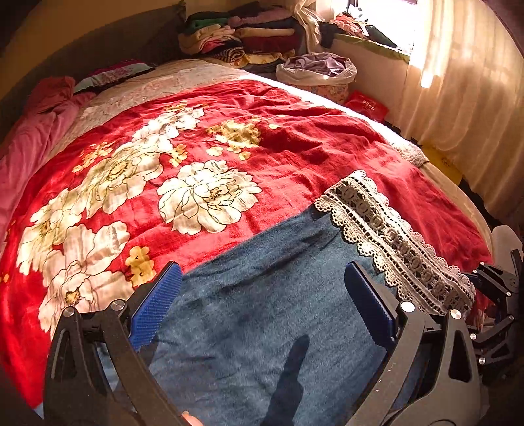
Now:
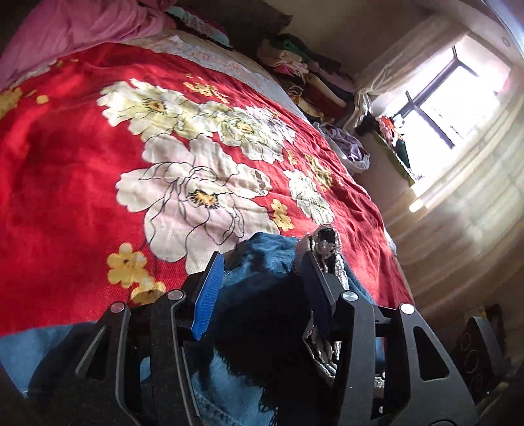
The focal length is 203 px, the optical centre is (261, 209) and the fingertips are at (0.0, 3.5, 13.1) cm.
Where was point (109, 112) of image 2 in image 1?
[22, 267]
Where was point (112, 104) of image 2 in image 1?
[22, 258]
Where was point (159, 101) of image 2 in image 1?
[47, 220]
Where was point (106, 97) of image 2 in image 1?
[19, 254]
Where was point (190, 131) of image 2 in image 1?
[61, 234]
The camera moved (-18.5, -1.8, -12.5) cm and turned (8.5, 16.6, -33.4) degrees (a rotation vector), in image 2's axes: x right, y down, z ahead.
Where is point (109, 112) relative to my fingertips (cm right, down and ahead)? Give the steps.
Same point in image 1: (22, 267)
Lens distortion: too large to triangulate
Depth by eye ~ 13.7 cm
Right of the camera ~ -14.6 cm
Down from the camera ~ -9.3 cm
Offset = (right, down, depth) - fingertips = (-14.6, -9.3, 13.7) - (0.0, 3.5, 13.1) = (-14.6, -12.8, 0.6) cm
Is that point where the fingertips would close? no
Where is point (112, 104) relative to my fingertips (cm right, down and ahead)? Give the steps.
Same point in image 1: (22, 258)
Lens distortion: too large to triangulate
Depth by eye ~ 14.3 cm
Right of the camera ~ -15.1 cm
Down from the camera ~ -10.6 cm
Offset = (right, down, depth) - fingertips = (-15.1, -10.6, 14.3) - (0.0, 3.5, 13.1) = (-15.1, -14.1, 1.2) cm
Is that point where the fingertips would close? no
